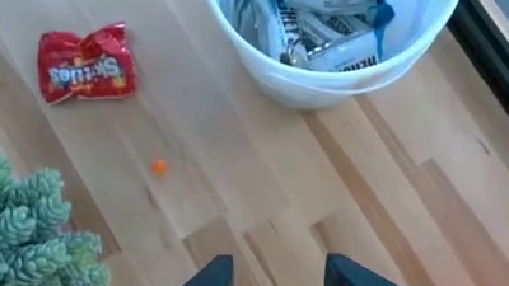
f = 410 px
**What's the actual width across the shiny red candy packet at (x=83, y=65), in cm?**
4.8 cm

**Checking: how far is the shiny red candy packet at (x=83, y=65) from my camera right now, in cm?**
32.7 cm

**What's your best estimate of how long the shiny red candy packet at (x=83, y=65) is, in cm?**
7.5 cm

